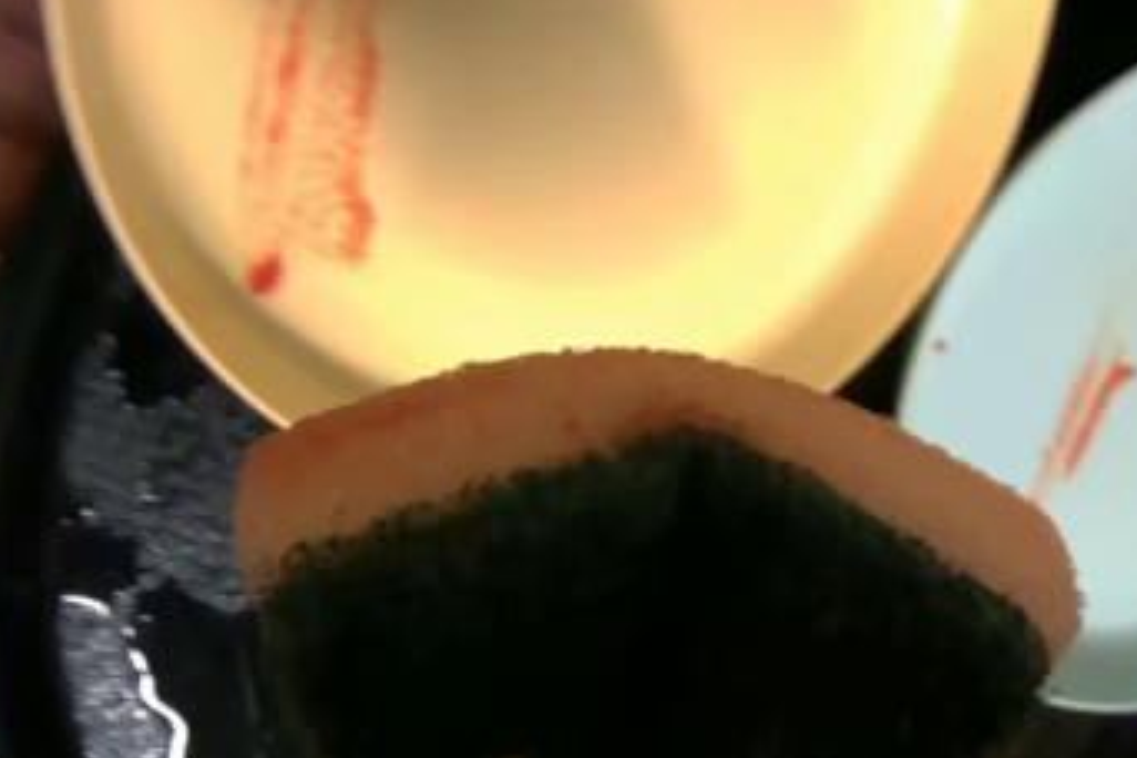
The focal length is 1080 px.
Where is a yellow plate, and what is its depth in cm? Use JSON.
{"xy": [520, 114], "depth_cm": 20.3}
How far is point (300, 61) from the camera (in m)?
0.182
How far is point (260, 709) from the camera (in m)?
0.237
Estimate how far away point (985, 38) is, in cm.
22.0
